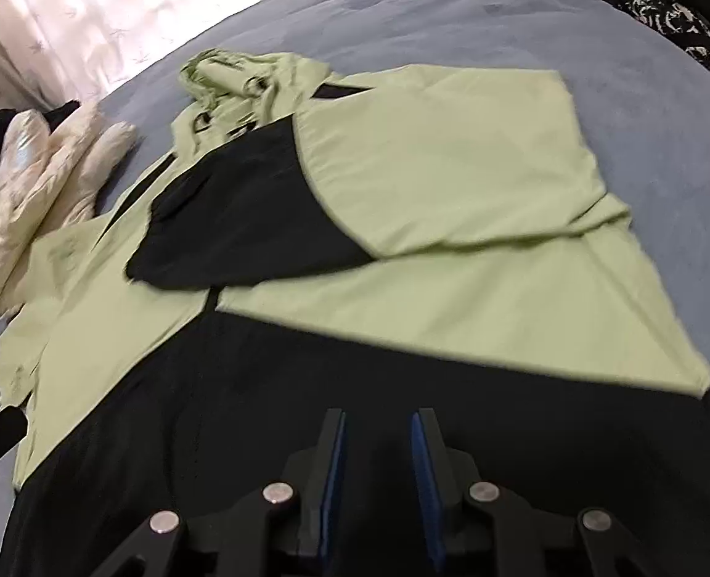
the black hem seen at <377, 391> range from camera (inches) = 7.2
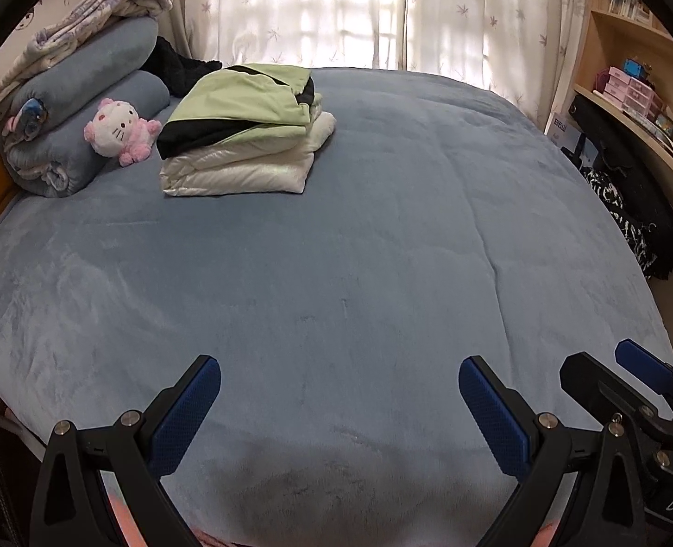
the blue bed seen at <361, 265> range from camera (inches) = 15.6
